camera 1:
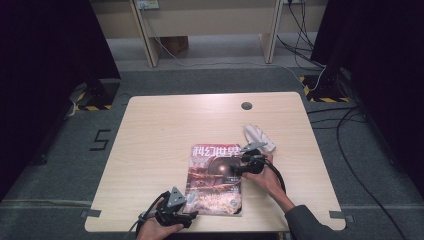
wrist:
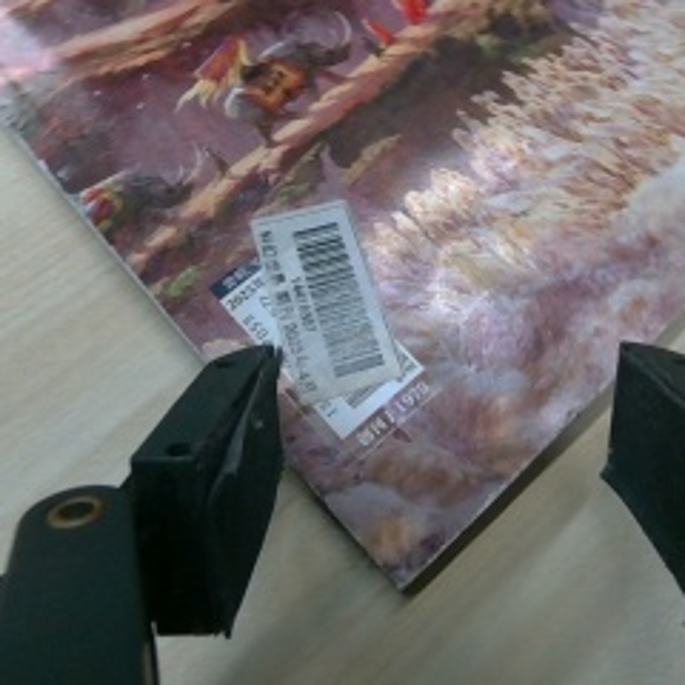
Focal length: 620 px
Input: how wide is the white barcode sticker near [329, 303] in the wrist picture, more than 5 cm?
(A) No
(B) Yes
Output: A
